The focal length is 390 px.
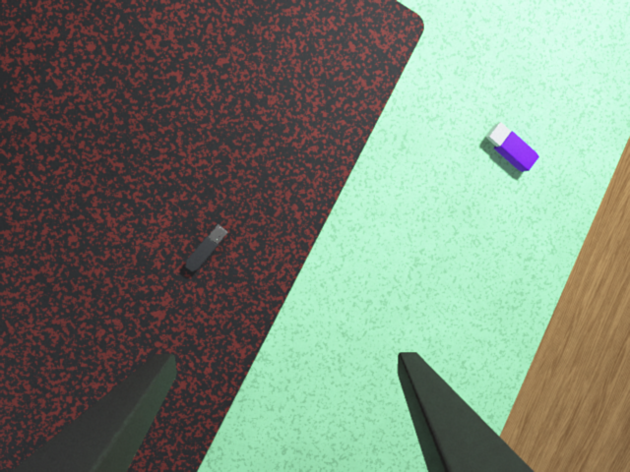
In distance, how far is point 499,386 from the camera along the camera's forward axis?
43.8cm

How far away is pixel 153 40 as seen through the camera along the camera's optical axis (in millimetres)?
365

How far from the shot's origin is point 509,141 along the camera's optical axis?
404mm

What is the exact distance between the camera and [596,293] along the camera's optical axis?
121.3cm

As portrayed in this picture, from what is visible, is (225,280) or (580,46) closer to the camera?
(225,280)

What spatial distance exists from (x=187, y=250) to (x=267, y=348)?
129mm

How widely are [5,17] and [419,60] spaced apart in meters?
0.39

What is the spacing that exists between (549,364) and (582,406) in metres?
0.19

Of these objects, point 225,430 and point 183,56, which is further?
point 225,430

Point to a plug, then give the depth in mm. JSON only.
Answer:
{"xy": [205, 249], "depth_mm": 372}

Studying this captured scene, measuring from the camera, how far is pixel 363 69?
0.39m

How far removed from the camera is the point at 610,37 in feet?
1.40

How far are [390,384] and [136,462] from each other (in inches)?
10.67

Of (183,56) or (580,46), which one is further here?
(580,46)

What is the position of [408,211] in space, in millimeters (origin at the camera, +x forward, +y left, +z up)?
(410, -98, 25)

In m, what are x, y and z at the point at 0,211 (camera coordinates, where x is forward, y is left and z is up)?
(0.359, 0.290, 0.022)

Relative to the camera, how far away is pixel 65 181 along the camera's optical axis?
0.36m

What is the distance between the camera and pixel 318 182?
15.53 inches
